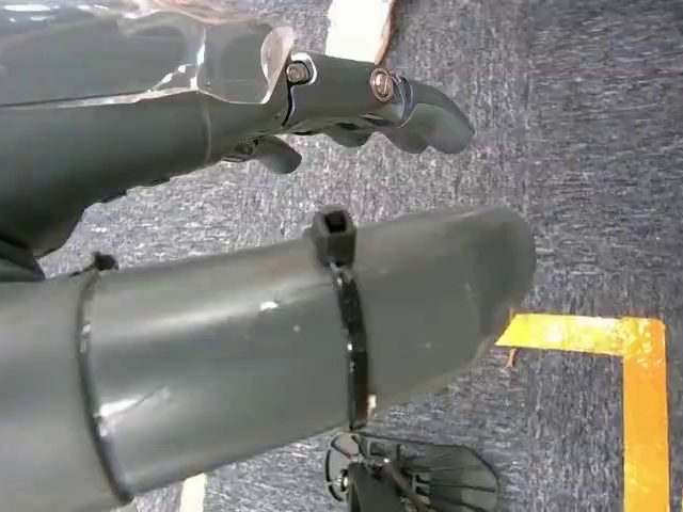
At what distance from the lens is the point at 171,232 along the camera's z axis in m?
0.830

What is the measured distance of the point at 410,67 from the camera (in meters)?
0.689

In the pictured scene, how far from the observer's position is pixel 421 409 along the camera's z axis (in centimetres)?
59.2

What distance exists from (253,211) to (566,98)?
492 mm

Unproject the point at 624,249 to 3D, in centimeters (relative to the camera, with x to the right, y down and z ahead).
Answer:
(33.6, -0.8, 52.7)

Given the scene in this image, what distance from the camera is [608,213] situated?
54.1 centimetres

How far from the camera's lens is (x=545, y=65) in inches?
23.83

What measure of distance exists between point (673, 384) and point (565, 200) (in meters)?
0.242

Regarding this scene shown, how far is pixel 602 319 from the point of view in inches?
20.65

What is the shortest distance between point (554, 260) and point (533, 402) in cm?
17.5

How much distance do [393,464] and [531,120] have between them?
0.483 m

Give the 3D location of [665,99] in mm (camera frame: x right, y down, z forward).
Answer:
(393, -190, 537)

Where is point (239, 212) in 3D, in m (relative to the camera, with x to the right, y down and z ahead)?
(-0.170, -0.072, 0.773)

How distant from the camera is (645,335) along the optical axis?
0.503m

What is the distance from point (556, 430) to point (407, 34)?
1.948 feet

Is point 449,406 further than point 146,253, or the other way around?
point 146,253

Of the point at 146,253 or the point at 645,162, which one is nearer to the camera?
the point at 645,162

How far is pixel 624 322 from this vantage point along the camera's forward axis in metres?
0.514

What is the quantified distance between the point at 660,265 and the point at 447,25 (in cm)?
44.4

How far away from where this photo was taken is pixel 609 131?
0.557 m

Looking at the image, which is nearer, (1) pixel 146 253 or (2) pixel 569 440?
(2) pixel 569 440
